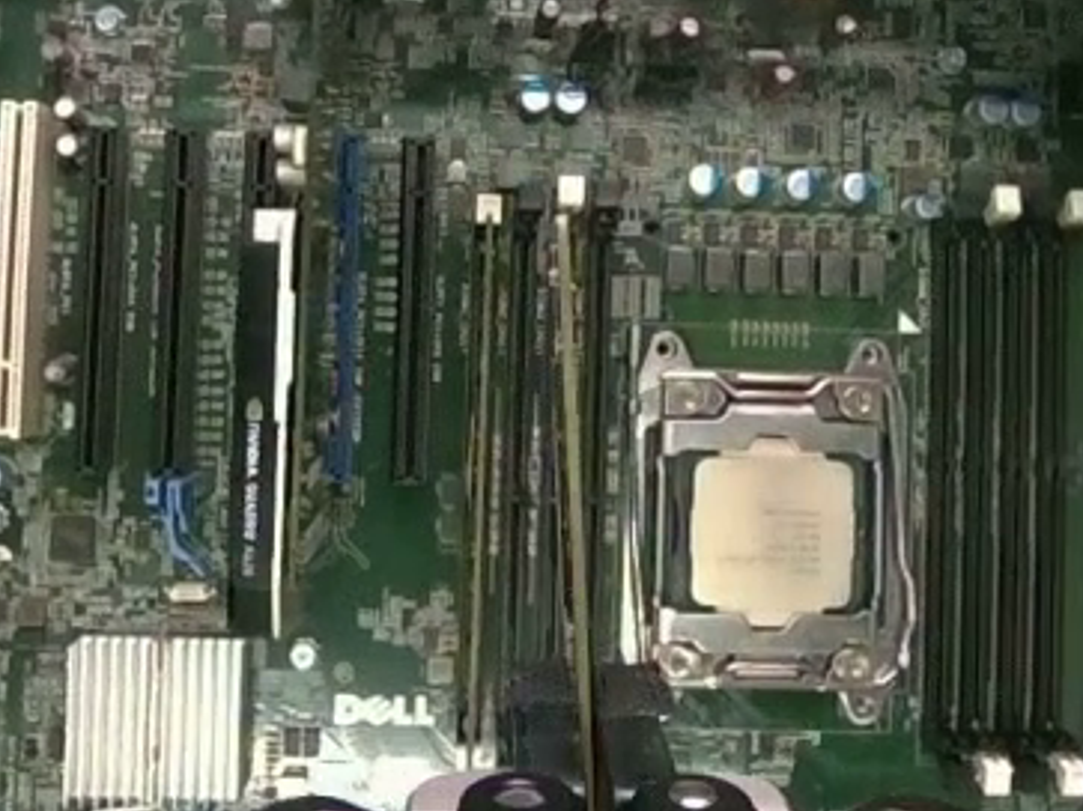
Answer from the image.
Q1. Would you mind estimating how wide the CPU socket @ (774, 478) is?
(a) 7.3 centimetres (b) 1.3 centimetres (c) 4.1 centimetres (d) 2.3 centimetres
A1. a

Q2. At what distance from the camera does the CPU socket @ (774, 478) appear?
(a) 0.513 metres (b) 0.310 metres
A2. b

